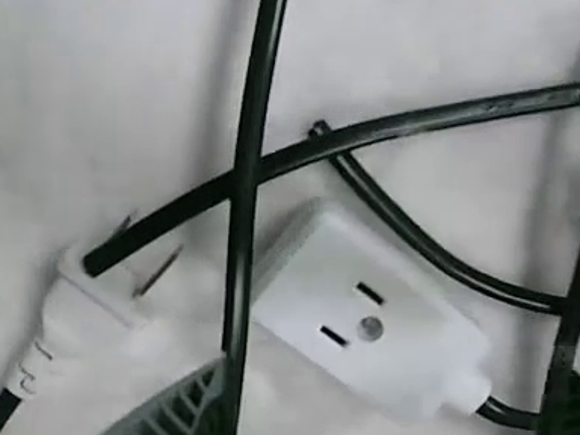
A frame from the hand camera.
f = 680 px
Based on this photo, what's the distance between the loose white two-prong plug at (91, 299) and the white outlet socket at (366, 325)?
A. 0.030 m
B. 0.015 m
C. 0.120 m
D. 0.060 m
D. 0.060 m
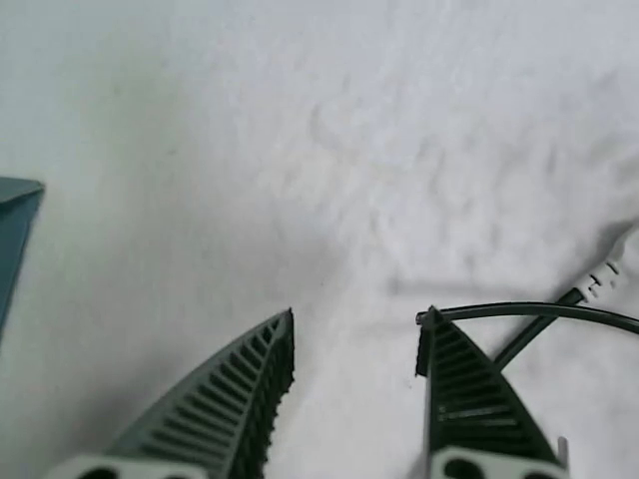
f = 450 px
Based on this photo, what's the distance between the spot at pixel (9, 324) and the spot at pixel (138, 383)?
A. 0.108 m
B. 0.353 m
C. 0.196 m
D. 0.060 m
D. 0.060 m
